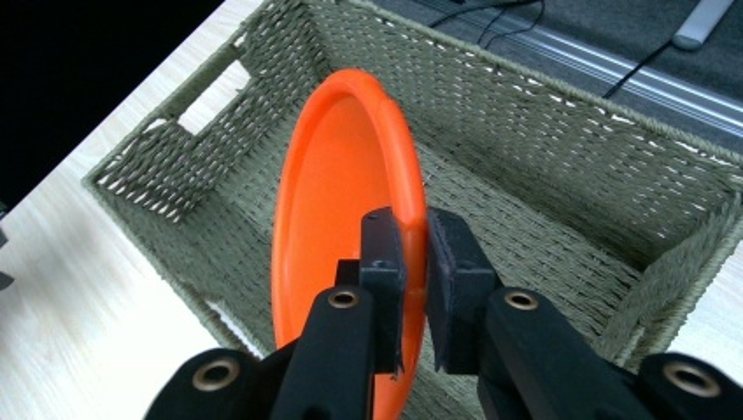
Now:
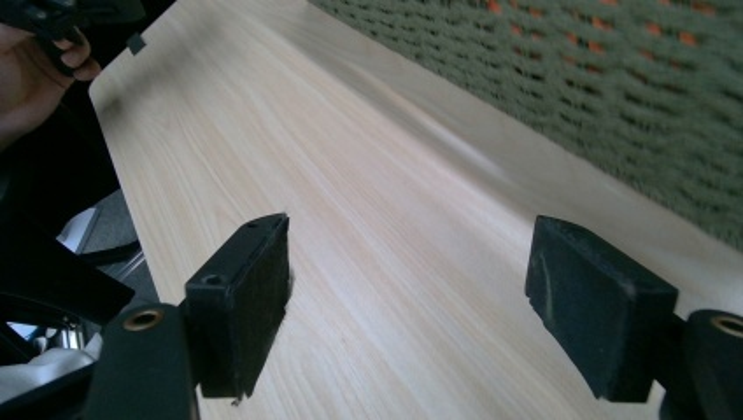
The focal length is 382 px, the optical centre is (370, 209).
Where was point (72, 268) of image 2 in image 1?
out of view
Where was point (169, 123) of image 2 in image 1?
[50, 353]
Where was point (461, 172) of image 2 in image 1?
out of view
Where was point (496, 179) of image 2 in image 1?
out of view
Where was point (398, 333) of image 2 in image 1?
out of view
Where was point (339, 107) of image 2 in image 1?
hidden
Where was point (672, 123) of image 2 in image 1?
out of view
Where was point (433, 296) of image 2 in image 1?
out of view
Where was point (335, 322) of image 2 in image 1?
out of view
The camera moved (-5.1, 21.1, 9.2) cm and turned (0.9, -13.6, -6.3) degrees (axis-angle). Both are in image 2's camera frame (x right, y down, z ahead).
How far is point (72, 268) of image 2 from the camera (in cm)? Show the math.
In image 1: out of view, so can't triangulate
Estimated depth: about 47.9 cm
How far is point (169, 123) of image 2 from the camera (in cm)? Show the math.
In image 1: (50, 353)
Lens distortion: small
Without the rotation = (50, 353) rotated by (-0.9, 13.6, 6.3) degrees = (168, 312)
Disparity in y = 312 - 123 = 189 px
Pixels from centre = 312 - 209 = 103 px
Depth = (focal length * move down - pixels from centre * move ahead) / disparity = (382 * 21.1 - 103 * 9.2) / 189 = (8060.2 - 947.6) / 189 = 7112.6 / 189 = 37.6 cm
